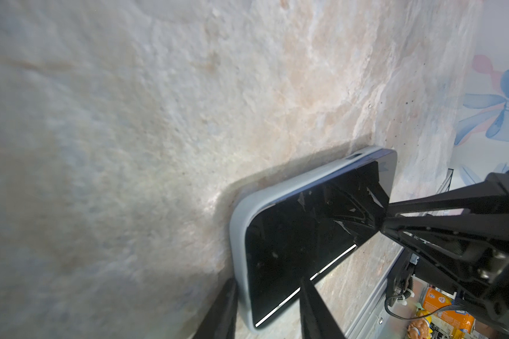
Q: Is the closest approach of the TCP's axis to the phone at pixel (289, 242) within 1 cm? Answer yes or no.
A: no
